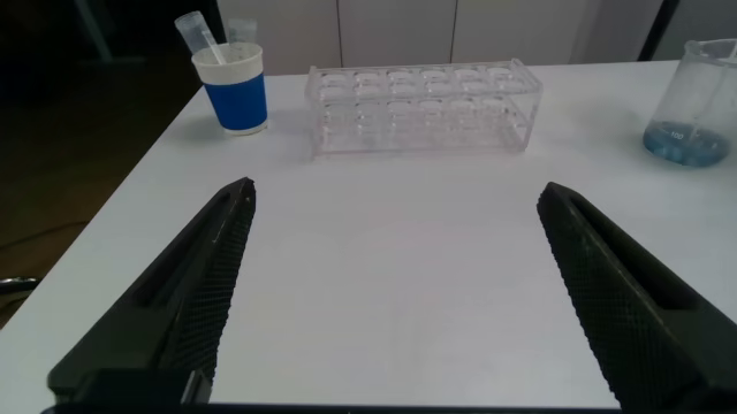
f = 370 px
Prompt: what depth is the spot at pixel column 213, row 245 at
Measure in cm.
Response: 8.7

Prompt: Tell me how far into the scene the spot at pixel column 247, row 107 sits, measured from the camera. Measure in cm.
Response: 43.4

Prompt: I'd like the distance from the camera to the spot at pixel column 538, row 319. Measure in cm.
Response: 25.4

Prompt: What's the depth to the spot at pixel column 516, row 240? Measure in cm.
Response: 30.8

